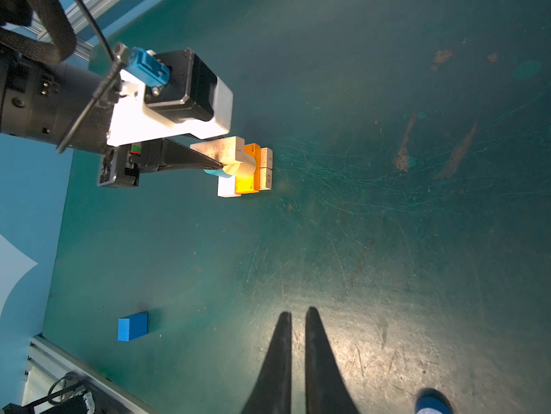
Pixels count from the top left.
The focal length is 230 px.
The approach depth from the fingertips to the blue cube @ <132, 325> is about 6.8 inches.
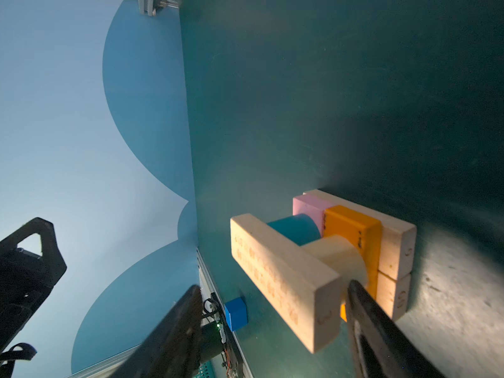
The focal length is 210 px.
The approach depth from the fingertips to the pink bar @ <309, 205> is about 2.0 inches.
